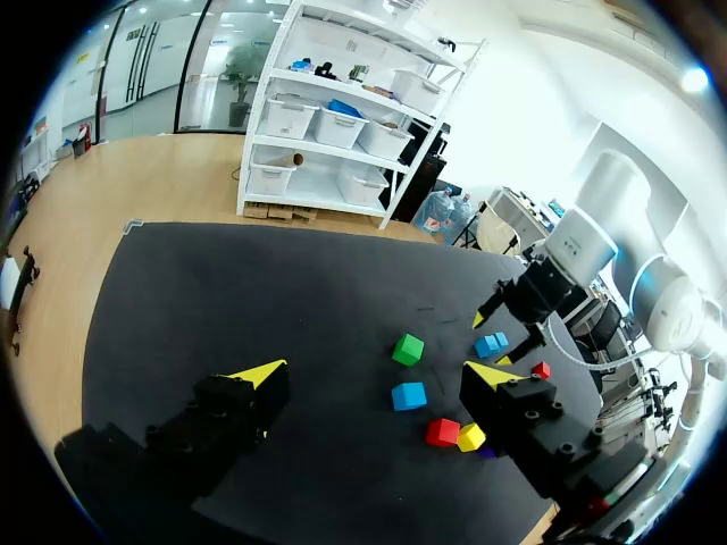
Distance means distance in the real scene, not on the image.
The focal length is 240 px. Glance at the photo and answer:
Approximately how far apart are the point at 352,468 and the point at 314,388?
0.104 metres

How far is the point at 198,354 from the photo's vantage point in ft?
0.675

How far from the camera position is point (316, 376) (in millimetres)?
259

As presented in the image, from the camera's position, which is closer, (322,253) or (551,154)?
(322,253)

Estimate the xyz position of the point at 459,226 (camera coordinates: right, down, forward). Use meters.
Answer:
(0.787, -0.474, 2.086)

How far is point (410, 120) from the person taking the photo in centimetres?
164.1

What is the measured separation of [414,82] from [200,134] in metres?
2.563

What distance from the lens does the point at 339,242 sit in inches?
17.27

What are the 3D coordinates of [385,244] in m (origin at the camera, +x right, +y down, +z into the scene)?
(0.023, -0.069, 0.497)

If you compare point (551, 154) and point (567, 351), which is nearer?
point (567, 351)

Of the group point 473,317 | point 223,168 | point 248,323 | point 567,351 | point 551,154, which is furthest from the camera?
point 551,154

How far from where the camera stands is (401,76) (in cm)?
111.7

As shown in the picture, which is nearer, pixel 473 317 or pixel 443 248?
pixel 473 317

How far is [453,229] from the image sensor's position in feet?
6.997

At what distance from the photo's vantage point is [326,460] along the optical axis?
194 millimetres

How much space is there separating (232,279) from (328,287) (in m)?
0.145

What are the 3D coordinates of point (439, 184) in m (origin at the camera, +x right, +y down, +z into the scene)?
(0.674, -0.973, 2.305)

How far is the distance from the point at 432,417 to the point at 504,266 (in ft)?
2.021

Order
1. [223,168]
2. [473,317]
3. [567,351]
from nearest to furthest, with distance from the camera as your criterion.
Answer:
[473,317] < [567,351] < [223,168]

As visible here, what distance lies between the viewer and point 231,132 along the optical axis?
217.9 centimetres

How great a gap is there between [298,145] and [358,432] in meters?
1.394

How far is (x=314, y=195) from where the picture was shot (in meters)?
1.565

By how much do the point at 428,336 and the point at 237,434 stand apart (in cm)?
34.9
